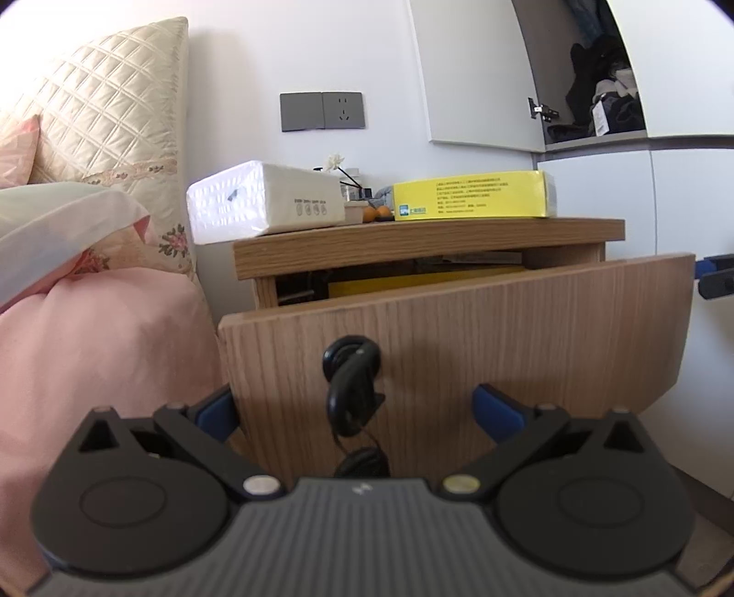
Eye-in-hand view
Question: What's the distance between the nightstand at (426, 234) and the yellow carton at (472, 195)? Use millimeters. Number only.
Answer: 92

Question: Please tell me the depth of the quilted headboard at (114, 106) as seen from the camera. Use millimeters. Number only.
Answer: 365

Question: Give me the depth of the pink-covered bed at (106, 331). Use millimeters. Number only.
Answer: 183

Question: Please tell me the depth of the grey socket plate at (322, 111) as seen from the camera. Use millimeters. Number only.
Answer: 597

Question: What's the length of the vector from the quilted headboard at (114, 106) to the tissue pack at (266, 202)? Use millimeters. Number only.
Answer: 438

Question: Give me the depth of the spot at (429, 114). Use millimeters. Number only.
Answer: 643

